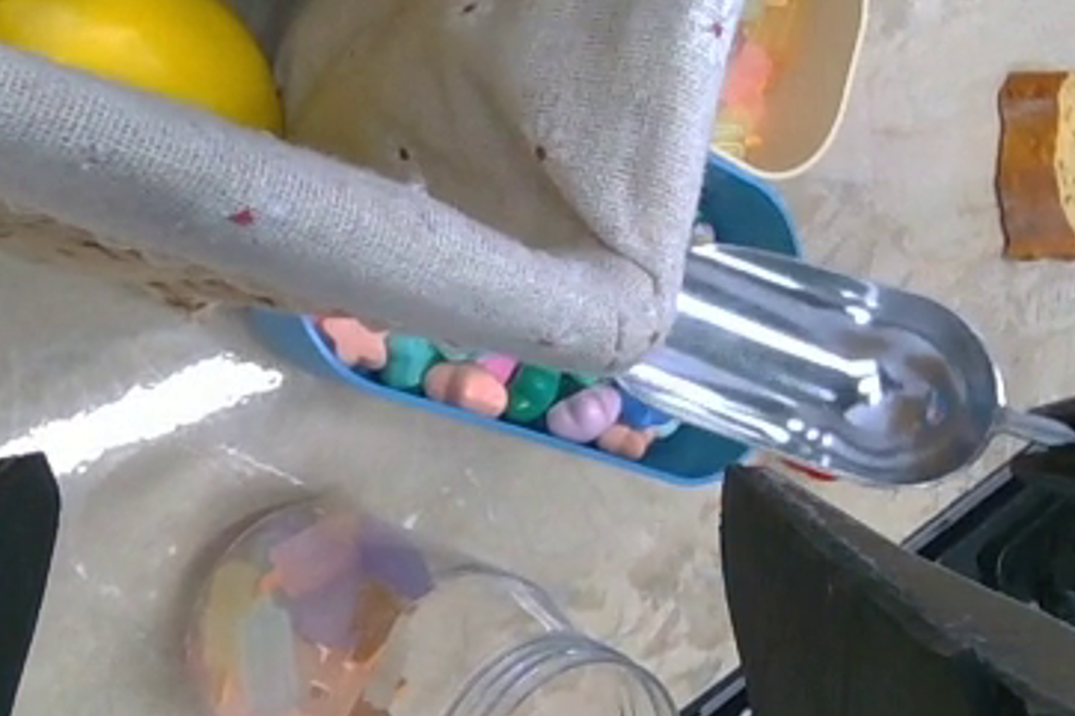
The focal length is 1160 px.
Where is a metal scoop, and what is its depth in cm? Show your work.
Location: (827, 369)
Opposite edges: (831, 470), (891, 289)
Size in the image = √((891 − 831)² + (470 − 289)²) = 191 px
Actual size ≈ 5.5 cm
Depth = focal length × actual size / size in the image = 1160 × 5.5 / 191 = 33.4 cm
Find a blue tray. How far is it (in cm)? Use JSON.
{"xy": [740, 209], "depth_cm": 39.0}
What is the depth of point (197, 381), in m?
0.316
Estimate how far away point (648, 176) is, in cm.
16.4
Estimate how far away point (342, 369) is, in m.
0.298
